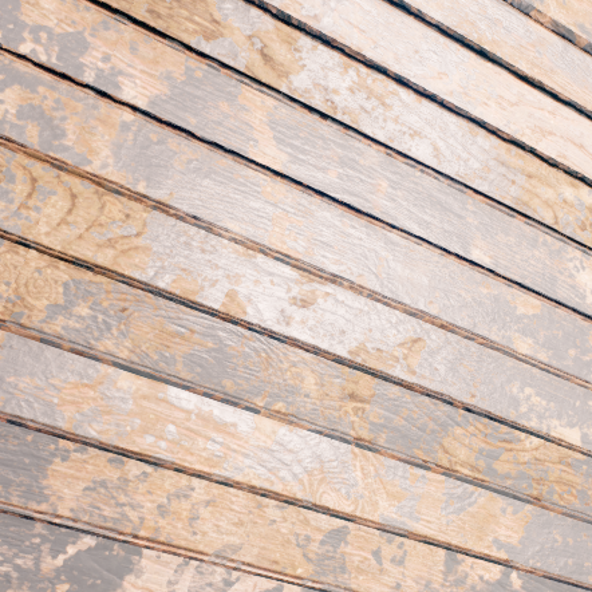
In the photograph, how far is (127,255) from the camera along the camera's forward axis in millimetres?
1134

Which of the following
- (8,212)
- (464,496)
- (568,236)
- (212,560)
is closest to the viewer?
(8,212)

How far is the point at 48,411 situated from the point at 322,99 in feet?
3.69

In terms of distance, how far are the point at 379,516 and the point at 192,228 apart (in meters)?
1.00

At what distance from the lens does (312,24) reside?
49.7 inches

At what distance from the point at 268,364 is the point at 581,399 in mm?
1086

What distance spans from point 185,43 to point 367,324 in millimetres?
926

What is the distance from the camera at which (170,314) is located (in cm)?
116

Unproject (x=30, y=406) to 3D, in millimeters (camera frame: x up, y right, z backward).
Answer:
(-279, -667, -1070)

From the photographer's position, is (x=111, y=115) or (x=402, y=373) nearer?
(x=111, y=115)

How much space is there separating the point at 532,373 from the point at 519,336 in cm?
14

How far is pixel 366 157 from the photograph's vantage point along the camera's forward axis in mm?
1300

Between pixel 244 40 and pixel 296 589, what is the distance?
157 cm

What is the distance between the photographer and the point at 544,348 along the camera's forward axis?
1.40 m

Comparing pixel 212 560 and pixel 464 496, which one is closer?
pixel 212 560

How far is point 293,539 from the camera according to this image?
1.21 m

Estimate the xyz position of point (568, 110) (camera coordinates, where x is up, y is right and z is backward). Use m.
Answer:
(0.62, 0.92, -1.47)

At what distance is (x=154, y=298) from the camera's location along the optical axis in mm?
1158

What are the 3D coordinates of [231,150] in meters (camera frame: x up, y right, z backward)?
(0.40, -0.18, -1.20)

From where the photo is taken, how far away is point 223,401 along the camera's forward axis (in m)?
1.18

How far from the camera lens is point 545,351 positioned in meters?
1.40

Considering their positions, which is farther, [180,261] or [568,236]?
[568,236]

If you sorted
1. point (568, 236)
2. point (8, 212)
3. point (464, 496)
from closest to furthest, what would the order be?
point (8, 212)
point (464, 496)
point (568, 236)
